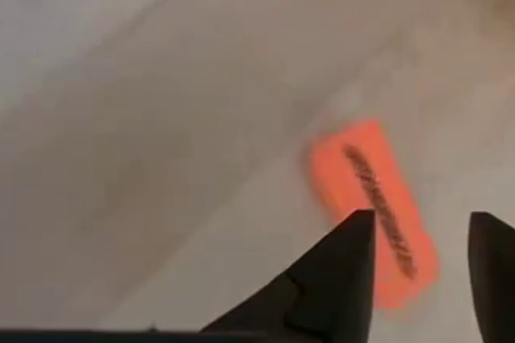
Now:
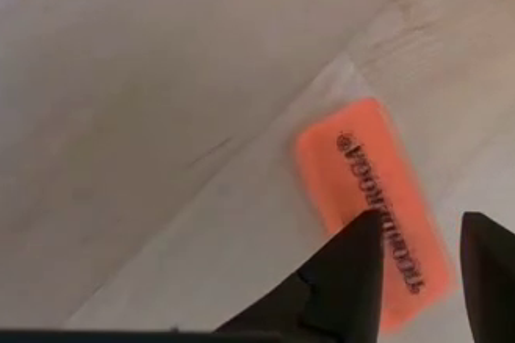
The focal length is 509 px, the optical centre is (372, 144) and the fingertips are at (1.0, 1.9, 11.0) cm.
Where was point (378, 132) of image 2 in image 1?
[377, 146]
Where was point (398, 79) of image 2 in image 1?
[394, 102]
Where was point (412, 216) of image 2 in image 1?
[407, 214]
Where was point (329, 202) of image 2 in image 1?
[337, 203]
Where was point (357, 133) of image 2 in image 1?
[361, 146]
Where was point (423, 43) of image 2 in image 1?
[414, 74]
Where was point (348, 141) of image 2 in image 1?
[353, 153]
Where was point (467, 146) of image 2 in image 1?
[453, 155]
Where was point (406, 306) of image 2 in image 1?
[400, 290]
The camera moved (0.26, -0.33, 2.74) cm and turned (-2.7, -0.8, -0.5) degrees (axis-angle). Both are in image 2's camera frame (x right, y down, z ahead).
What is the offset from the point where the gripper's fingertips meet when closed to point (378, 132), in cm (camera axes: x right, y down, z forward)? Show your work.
In image 1: (377, 146)
Lens distortion: small
Without the rotation = (377, 146) rotated by (2.7, 0.8, 0.5) degrees = (384, 122)
Shift in y = 122 - 132 = -10 px
Pixels from centre = 122 - 144 = -22 px
Depth = (focal length × move down - pixels from centre × move ahead) / shift = (509 × (-0.33) - (-22) × 2.74) / (-10) = (-167.97 - (-60.28)) / (-10) = -107.69 / (-10) = 10.8 cm
Right of the camera = (x - centre x) × depth / focal length = (378 - 372) × 10.8 / 509 = 0.1 cm
Down from the camera = (y - centre y) × depth / focal length = (132 - 144) × 10.8 / 509 = -0.3 cm
Offset = (right, down, depth) - fingertips = (0.1, -0.3, 10.8) - (1.0, 1.9, 11.0) = (-0.9, -2.2, -0.2) cm
Would the fingertips close on that exact spot? no
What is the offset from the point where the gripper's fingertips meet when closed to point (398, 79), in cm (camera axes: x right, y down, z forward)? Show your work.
In image 1: (394, 102)
Lens distortion: small
Without the rotation = (394, 102) rotated by (2.7, 0.8, 0.5) degrees = (402, 78)
Shift in x = 402 - 398 = 4 px, too small to triangulate
Estimated depth ≈ 12.8 cm
Right of the camera = (x - centre x) × depth / focal length = (398 - 372) × 12.8 / 509 = 0.7 cm
Down from the camera = (y - centre y) × depth / focal length = (79 - 144) × 12.8 / 509 = -1.6 cm
Offset = (right, down, depth) - fingertips = (0.7, -1.6, 12.8) - (1.0, 1.9, 11.0) = (-0.3, -3.5, 1.8) cm
Would the fingertips close on that exact spot? no
